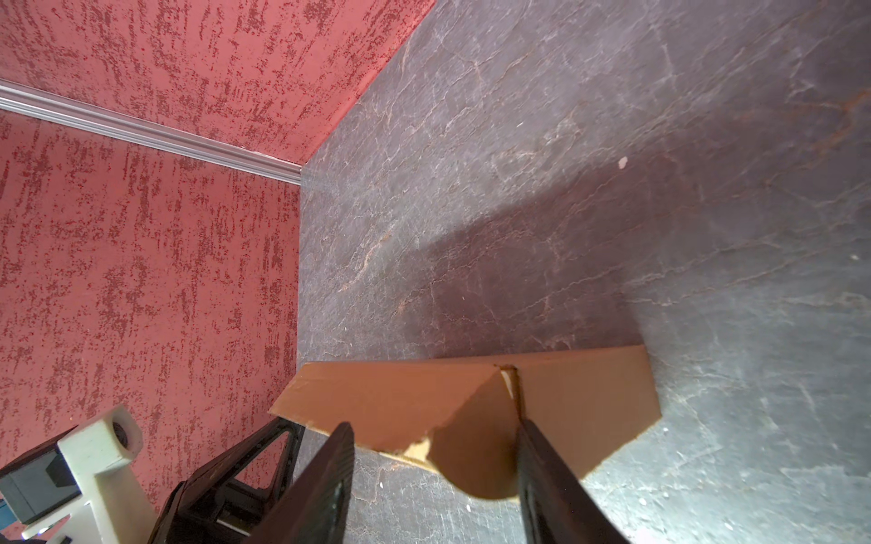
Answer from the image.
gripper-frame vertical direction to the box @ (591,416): Down
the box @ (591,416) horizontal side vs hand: Right
